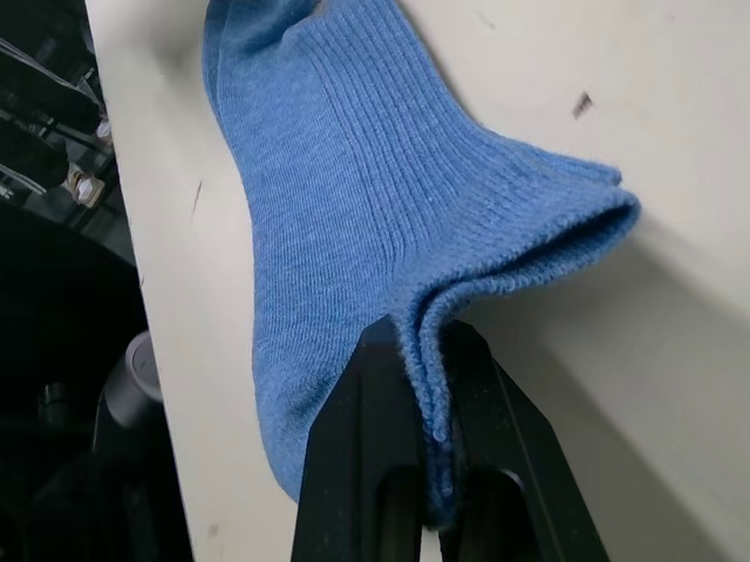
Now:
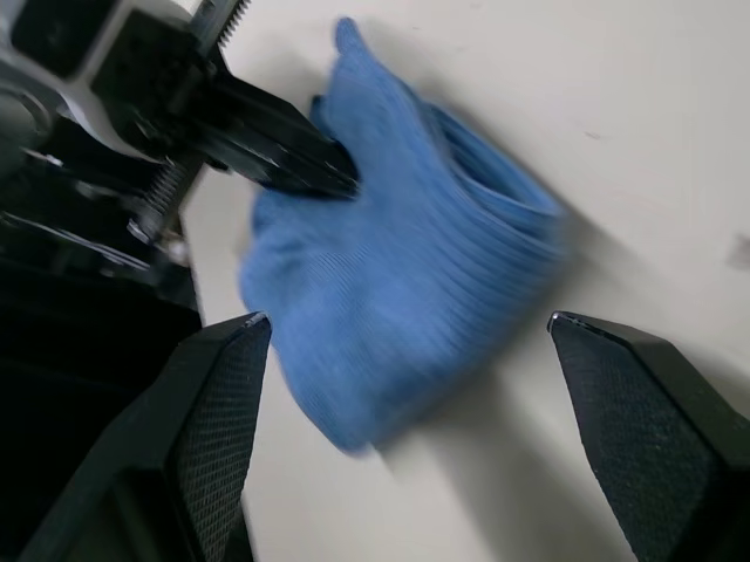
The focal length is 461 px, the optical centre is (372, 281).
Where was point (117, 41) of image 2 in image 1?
out of view
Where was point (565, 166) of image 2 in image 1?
[471, 48]
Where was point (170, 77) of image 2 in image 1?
out of view
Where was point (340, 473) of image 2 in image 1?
[249, 313]
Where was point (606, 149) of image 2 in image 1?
[505, 34]
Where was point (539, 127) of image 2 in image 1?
[455, 17]
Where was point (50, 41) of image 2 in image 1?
out of view
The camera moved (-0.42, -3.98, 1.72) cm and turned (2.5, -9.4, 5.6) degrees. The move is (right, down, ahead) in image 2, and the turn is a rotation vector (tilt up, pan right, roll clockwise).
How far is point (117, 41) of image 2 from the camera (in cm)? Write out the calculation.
Same point in image 1: out of view, so can't triangulate
Depth: about 15.0 cm
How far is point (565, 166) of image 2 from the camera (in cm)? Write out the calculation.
Same point in image 1: (471, 48)
Lens distortion: small
Without the rotation = (471, 48) rotated by (-2.5, 9.4, -5.6) degrees = (527, 50)
Parallax in y = 50 - 166 = -116 px
Pixels from centre = 50 - 281 = -231 px
Depth = (focal length * move down - pixels from centre * move ahead) / parallax = (461 * (-3.98) - (-231) * 1.72) / (-116) = (-1834.78 - (-397.32)) / (-116) = -1437.46 / (-116) = 12.4 cm
